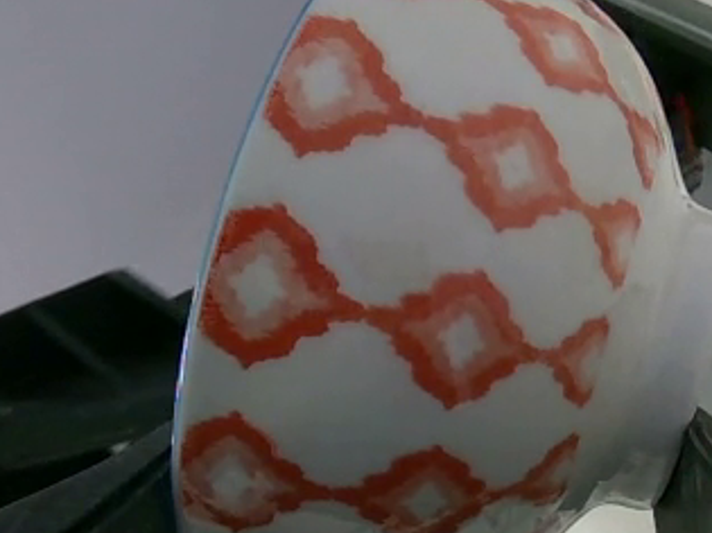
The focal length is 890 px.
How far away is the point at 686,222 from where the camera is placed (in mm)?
118

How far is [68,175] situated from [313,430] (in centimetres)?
68.5

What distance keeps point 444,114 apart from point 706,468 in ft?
0.170

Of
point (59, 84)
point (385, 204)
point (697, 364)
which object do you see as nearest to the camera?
point (385, 204)

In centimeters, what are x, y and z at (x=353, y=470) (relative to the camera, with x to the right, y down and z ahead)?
(0.0, 2.3, 9.9)

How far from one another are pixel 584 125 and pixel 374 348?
0.121 ft

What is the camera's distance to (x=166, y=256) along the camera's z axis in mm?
819

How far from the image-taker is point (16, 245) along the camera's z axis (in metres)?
0.748

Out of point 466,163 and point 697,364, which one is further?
point 697,364

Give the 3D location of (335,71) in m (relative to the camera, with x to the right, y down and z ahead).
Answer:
(-0.002, -0.021, 0.097)

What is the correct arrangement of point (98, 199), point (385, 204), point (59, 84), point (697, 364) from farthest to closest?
1. point (98, 199)
2. point (59, 84)
3. point (697, 364)
4. point (385, 204)

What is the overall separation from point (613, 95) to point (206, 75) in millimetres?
676

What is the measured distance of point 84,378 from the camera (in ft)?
0.686

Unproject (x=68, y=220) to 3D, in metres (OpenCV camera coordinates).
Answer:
(-0.230, -0.037, 0.759)

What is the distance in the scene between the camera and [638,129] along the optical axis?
11.1 cm

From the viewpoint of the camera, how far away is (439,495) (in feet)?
0.335

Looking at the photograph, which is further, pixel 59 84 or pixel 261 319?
pixel 59 84

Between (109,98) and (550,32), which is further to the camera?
(109,98)

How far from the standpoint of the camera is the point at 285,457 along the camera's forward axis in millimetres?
99

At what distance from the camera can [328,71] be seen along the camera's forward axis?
0.097 metres

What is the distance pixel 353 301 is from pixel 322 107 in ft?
0.069

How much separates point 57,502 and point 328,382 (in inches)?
1.25

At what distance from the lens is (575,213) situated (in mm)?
101
